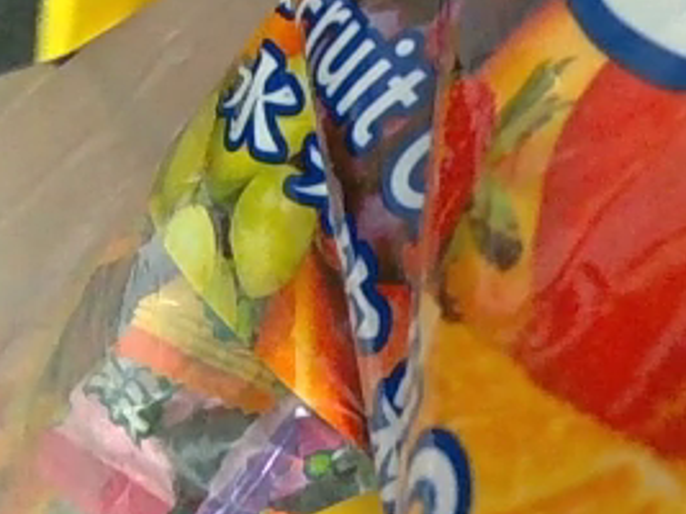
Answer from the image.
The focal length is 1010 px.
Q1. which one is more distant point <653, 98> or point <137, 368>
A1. point <137, 368>

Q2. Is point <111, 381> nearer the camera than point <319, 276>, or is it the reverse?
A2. point <319, 276>

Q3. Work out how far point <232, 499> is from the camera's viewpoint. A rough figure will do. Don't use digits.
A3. twelve centimetres

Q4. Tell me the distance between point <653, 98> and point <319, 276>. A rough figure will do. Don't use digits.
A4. four centimetres

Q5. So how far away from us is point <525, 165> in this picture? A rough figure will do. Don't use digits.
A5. six centimetres

